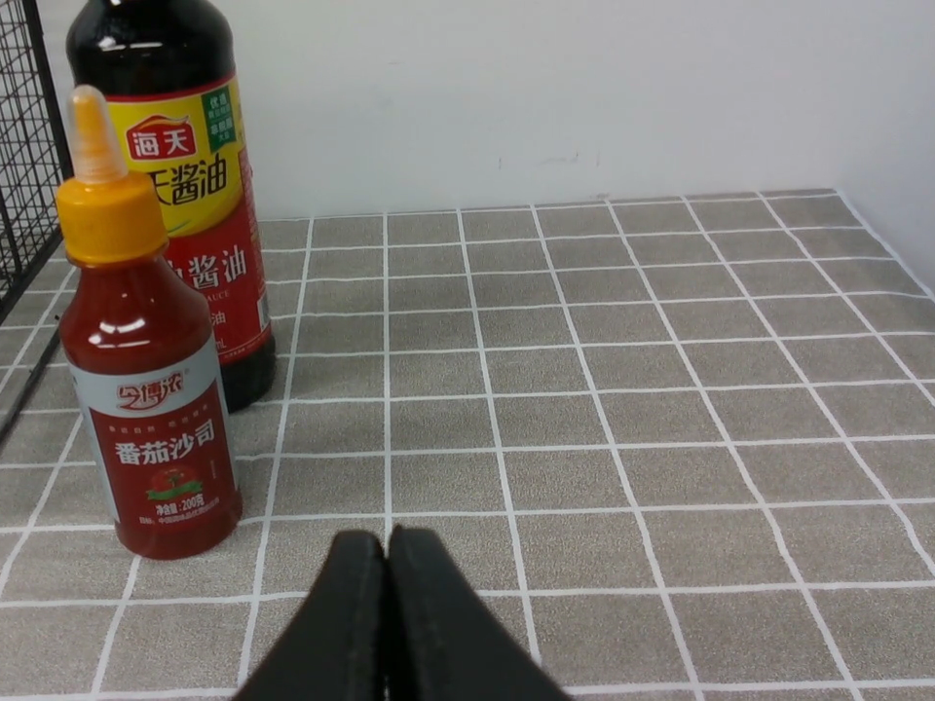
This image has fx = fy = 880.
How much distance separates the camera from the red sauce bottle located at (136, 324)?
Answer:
The range from the camera to the red sauce bottle located at (136, 324) is 28.7 cm.
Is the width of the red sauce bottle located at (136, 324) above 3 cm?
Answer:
yes
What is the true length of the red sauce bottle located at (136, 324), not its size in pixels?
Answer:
The estimate for the length of the red sauce bottle located at (136, 324) is 17.5 cm.
